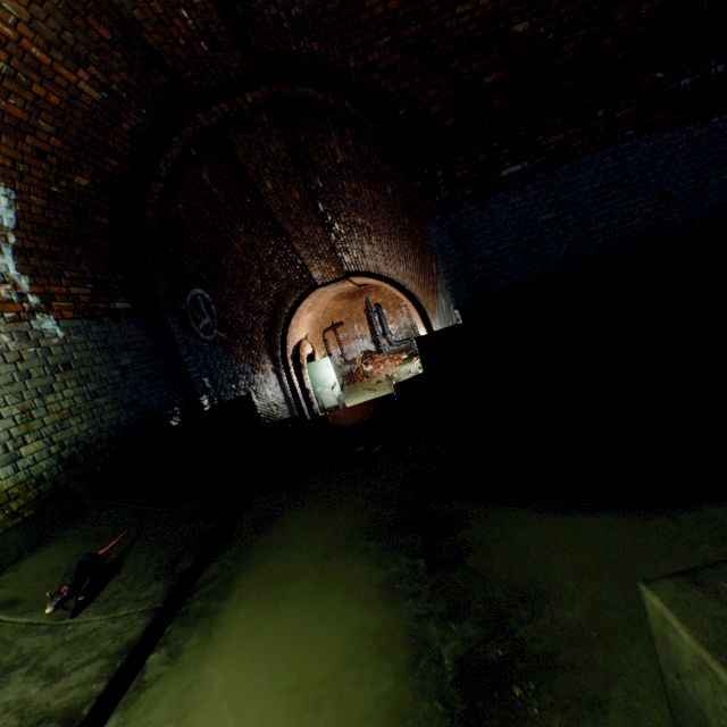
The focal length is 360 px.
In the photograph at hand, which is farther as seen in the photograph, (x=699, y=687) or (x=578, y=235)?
(x=578, y=235)

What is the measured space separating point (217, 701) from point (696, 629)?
6.24 ft

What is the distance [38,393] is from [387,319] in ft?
57.2

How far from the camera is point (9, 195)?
3545 millimetres

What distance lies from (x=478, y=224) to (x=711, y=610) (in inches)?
203

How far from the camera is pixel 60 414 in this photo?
359 centimetres

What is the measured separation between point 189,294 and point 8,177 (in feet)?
10.3

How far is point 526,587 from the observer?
58.6 inches

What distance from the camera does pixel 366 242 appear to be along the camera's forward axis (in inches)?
343

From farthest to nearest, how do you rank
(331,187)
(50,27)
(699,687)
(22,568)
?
(331,187), (50,27), (22,568), (699,687)

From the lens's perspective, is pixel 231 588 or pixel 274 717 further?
pixel 231 588

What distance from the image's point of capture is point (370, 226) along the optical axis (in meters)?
8.03

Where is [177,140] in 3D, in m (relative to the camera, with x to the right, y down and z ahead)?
(-2.60, -3.13, 5.10)

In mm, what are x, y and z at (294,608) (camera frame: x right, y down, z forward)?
(-381, 1359, 2018)

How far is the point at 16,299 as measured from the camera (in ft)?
11.5

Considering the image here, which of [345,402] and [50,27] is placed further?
[345,402]

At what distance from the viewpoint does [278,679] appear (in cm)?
163

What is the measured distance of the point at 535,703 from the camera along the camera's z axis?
111 cm

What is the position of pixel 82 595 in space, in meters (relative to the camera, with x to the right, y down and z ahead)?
(-1.94, 1.60, 2.51)

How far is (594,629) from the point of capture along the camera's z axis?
1.22 meters

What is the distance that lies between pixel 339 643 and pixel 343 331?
57.6ft

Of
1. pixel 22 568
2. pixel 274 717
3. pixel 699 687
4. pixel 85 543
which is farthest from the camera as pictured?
pixel 85 543

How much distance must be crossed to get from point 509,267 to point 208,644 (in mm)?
5246
